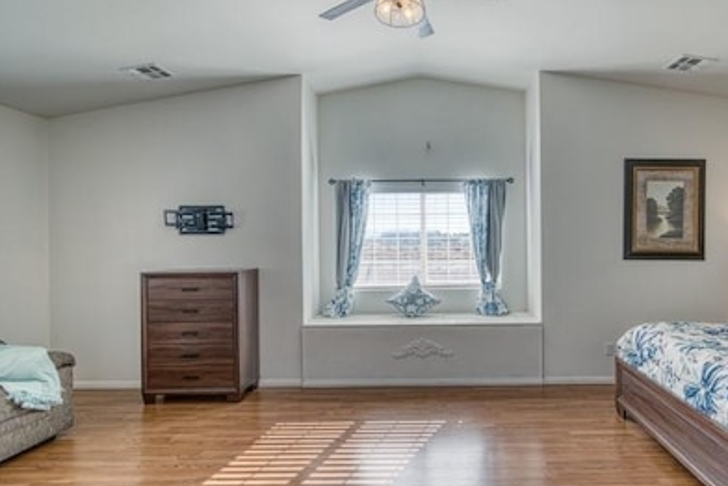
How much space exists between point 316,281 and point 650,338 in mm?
3250

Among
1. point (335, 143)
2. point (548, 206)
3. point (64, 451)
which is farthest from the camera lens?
point (335, 143)

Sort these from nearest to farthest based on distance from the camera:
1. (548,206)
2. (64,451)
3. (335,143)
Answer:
1. (64,451)
2. (548,206)
3. (335,143)

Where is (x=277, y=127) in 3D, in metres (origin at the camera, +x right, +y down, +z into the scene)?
(-0.78, -1.10, 5.16)

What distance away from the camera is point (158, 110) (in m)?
5.37

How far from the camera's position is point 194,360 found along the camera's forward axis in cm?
479

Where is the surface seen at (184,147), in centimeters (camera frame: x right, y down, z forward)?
(-166, -91, 532)

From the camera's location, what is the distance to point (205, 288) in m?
4.77

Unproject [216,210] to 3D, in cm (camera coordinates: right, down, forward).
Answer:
(-135, -31, 521)

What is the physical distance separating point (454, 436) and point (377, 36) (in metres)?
3.09

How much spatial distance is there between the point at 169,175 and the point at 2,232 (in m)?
1.42

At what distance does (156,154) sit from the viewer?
537 centimetres

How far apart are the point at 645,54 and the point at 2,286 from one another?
575 cm

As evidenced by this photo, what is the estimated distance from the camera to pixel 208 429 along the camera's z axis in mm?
4094

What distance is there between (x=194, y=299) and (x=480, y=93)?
3442 mm

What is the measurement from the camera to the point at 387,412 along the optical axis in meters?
4.21

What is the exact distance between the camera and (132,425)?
428cm

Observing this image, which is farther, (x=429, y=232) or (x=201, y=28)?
(x=429, y=232)

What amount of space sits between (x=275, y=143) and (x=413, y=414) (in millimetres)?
2781

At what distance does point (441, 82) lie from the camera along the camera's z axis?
5.51m

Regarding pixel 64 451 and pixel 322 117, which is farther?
pixel 322 117

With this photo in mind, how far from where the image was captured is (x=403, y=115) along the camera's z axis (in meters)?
5.53

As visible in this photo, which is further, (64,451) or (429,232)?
(429,232)
